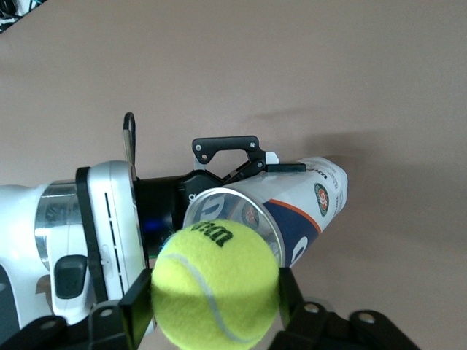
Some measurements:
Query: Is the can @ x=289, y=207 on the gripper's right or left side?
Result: right
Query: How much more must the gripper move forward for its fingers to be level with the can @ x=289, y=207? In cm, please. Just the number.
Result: 3.5
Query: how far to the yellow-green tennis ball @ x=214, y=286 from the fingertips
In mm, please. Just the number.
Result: 49
